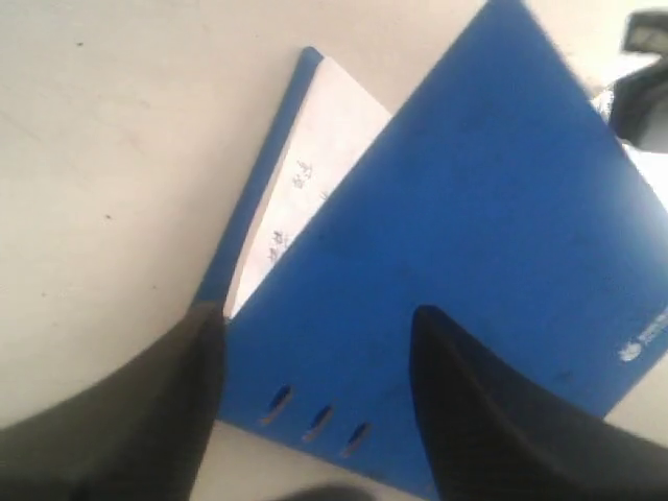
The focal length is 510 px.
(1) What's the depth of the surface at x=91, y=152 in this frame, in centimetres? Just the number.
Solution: 16.8
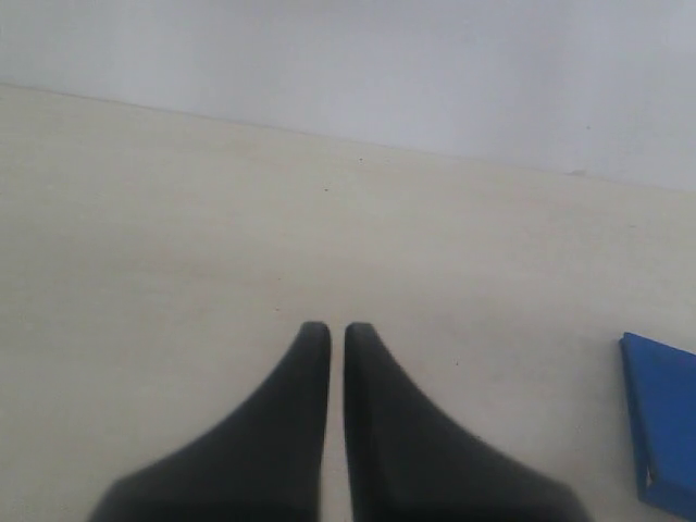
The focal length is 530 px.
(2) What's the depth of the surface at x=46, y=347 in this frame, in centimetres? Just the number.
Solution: 32.3
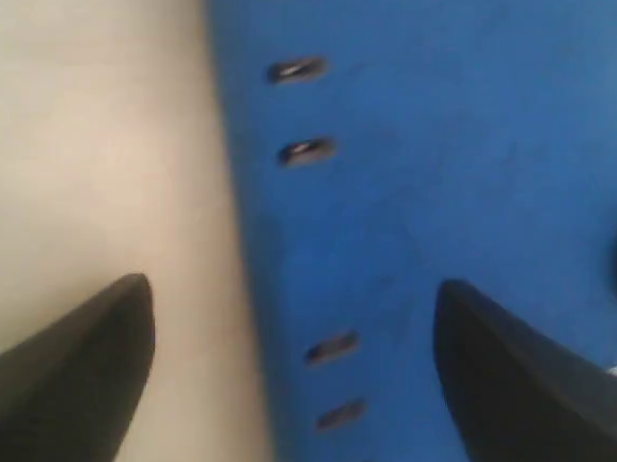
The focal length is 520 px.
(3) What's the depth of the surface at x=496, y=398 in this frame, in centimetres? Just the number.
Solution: 9.4
